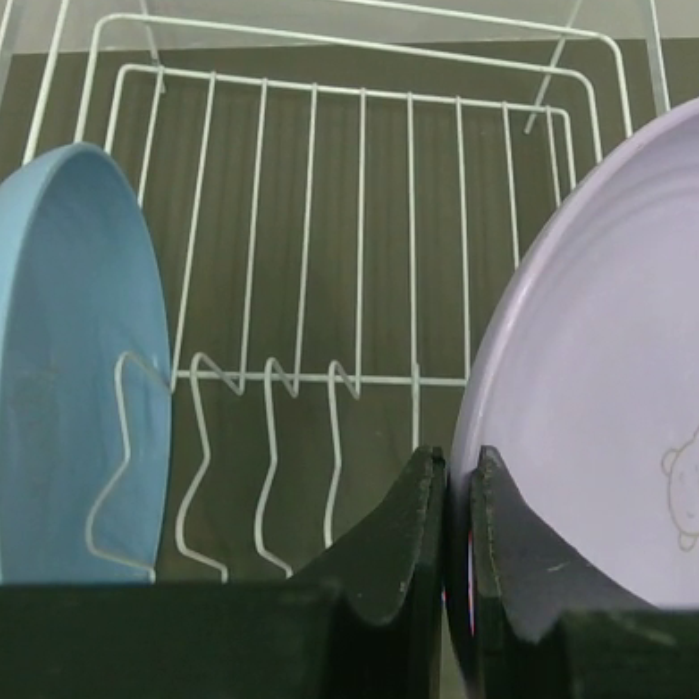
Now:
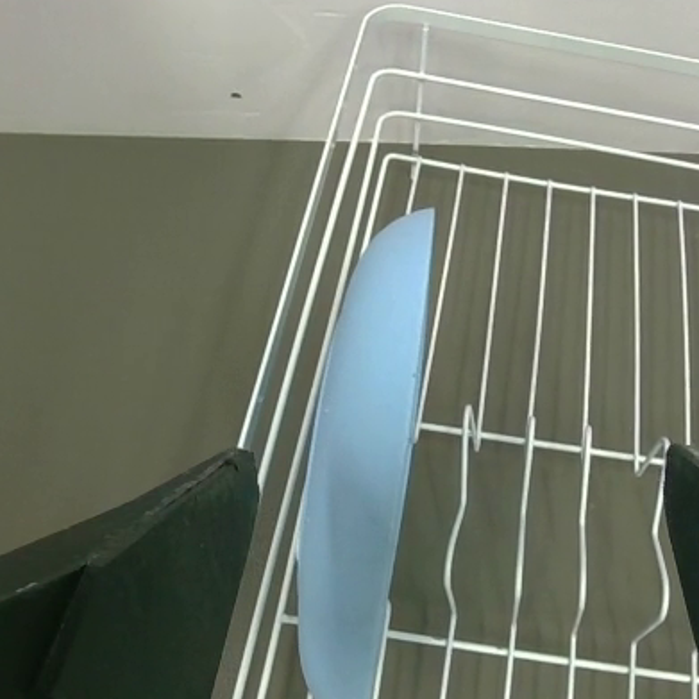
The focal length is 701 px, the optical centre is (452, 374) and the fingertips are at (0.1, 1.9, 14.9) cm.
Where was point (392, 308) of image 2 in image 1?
out of view
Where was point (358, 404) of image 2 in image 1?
out of view
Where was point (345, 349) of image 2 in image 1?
out of view
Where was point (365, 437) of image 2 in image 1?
out of view
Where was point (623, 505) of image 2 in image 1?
[403, 431]
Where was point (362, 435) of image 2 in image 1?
out of view
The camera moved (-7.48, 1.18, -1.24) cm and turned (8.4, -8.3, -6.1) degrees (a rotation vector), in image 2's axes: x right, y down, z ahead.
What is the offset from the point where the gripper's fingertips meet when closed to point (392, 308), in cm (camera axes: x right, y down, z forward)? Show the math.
Match in image 1: out of view, so can't triangulate
Estimated depth: about 21.2 cm
Right of the camera = (x - centre x) * depth / focal length = (392 - 452) * 21.2 / 701 = -1.8 cm
Down from the camera = (y - centre y) * depth / focal length = (308 - 374) * 21.2 / 701 = -2.0 cm
Offset = (right, down, depth) - fingertips = (-1.8, -2.0, 21.2) - (0.1, 1.9, 14.9) = (-1.9, -3.9, 6.3) cm
If I closed now, would that point be between the fingertips? no
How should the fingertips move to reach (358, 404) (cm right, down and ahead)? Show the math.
Match in image 1: out of view, so can't triangulate
Estimated depth: about 20.1 cm
Right of the camera = (x - centre x) * depth / focal length = (358 - 452) * 20.1 / 701 = -2.7 cm
Down from the camera = (y - centre y) * depth / focal length = (404 - 374) * 20.1 / 701 = 0.9 cm
Offset = (right, down, depth) - fingertips = (-2.7, 0.9, 20.1) - (0.1, 1.9, 14.9) = (-2.8, -1.0, 5.2) cm
If I closed now, would that point be between the fingertips? no
